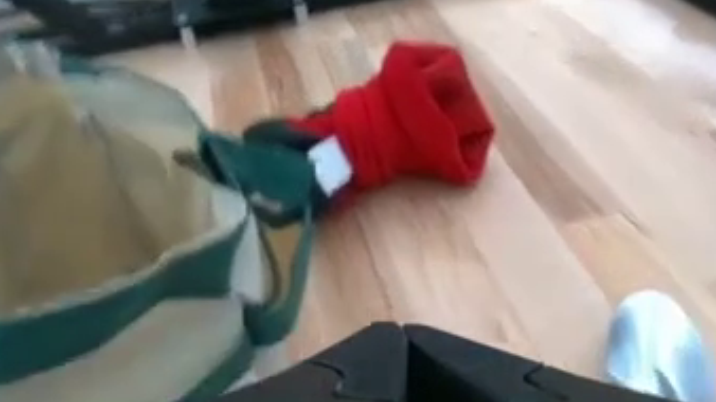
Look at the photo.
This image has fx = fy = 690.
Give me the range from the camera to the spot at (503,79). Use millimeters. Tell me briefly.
The camera is 516 mm from the spot at (503,79).
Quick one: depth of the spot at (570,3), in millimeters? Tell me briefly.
617 mm or so.
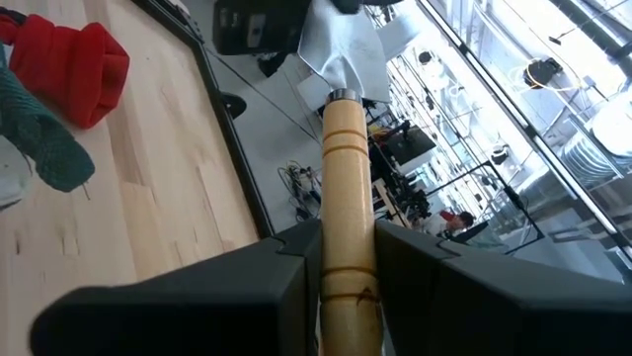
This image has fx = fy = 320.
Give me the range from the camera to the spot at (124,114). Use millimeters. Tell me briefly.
The camera is 366 mm from the spot at (124,114).
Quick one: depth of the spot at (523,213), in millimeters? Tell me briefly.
3662 mm or so.
